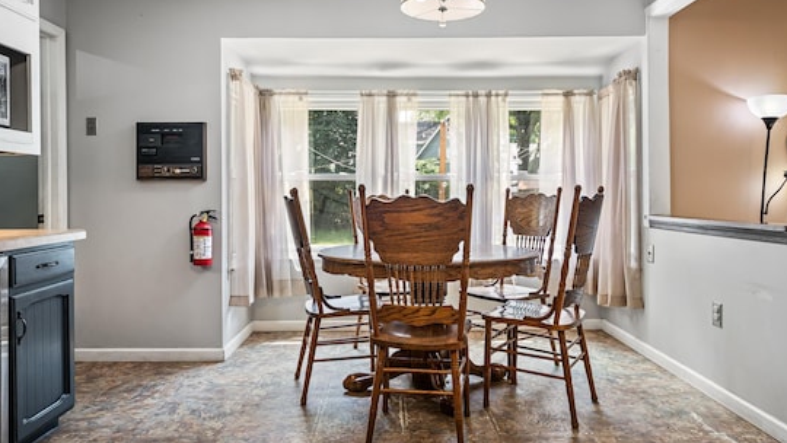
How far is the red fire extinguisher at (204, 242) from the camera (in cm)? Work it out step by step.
Opposite edges: (204, 210), (200, 267)
Real size: about 36.2 cm
Size in the image = sqrt((204 - 200)^2 + (267 - 210)^2) = 57 px
Focal length: about 610 px
Depth = focal length * real size / size in the image = 610 * 36.2 / 57 = 387.4 cm
